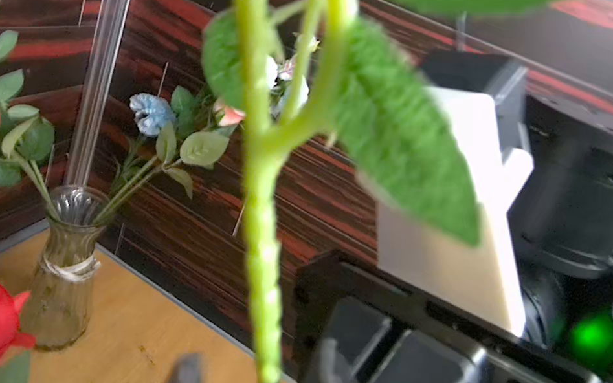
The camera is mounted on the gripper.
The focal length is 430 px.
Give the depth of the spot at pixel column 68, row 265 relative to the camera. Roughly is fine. Roughly 0.57 m
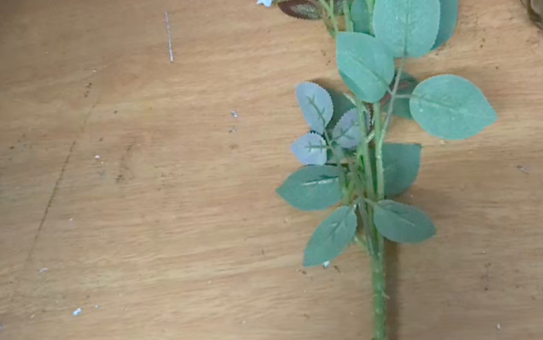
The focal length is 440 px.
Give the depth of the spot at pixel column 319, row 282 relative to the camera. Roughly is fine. Roughly 0.23 m
